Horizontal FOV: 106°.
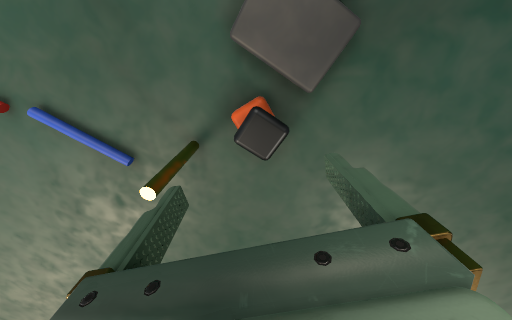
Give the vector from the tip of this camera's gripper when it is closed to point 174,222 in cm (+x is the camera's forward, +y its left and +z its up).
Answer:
(-1.9, 5.3, -2.6)

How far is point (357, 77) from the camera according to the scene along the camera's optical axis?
9.89 inches

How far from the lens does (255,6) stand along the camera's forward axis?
207mm

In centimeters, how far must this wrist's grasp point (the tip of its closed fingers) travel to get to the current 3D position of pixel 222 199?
21.0

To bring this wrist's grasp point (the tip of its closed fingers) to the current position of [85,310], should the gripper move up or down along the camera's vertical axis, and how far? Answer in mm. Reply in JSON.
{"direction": "down", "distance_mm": 27}

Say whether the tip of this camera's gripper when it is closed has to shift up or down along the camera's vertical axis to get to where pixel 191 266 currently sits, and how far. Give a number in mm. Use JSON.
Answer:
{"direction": "down", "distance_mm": 17}

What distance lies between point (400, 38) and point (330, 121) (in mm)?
120

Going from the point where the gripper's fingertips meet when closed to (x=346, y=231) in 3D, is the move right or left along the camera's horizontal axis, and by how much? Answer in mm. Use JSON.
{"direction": "right", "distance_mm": 30}

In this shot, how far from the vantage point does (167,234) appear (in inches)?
4.79

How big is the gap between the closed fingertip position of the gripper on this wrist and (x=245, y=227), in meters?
0.247

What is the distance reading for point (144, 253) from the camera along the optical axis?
98 millimetres

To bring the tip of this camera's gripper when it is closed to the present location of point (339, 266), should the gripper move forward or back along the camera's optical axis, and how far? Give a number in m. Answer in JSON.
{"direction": "back", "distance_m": 0.101}

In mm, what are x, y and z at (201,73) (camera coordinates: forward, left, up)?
(260, 73, 115)

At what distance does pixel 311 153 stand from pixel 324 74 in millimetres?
114

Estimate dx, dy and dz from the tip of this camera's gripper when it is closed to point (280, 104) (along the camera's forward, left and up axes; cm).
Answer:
(11.9, -3.6, 9.4)

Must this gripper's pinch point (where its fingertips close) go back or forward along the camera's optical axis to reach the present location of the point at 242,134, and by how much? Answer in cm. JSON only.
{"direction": "forward", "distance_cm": 9.6}

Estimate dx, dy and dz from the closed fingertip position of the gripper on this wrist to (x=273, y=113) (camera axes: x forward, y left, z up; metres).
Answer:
(0.125, -0.027, 0.082)

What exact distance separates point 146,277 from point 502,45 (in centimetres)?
40.1

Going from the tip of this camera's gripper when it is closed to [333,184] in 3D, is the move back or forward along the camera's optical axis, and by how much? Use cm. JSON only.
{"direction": "back", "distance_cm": 1.9}

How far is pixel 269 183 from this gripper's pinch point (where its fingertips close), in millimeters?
178
